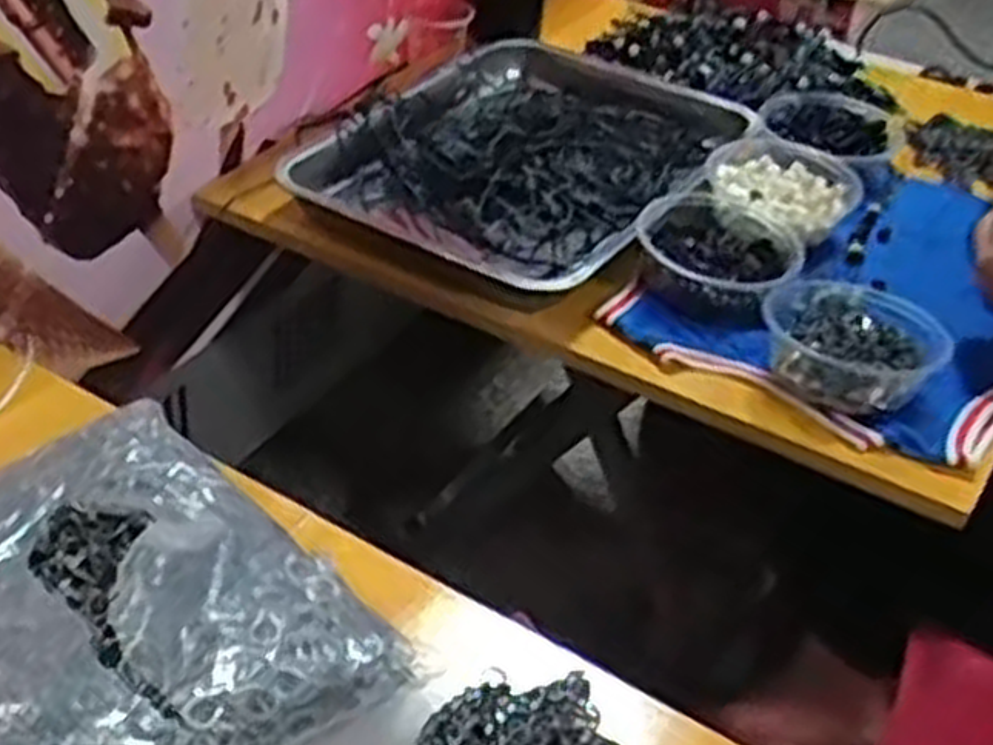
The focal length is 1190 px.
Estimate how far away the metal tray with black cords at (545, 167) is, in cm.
97.2
